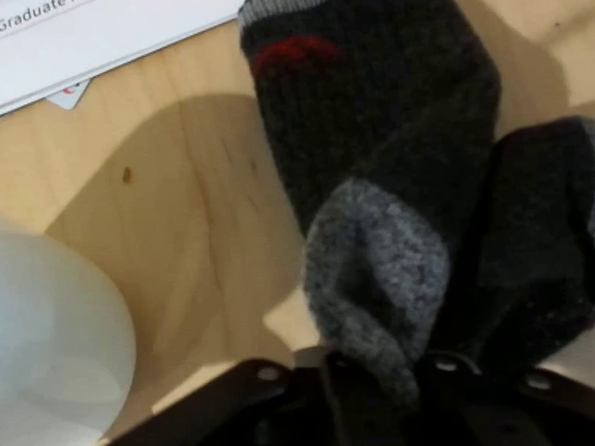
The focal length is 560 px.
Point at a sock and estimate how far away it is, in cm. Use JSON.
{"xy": [373, 69], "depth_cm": 19.4}
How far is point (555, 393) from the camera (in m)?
0.12
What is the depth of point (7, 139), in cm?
24.7
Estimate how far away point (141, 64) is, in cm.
24.1
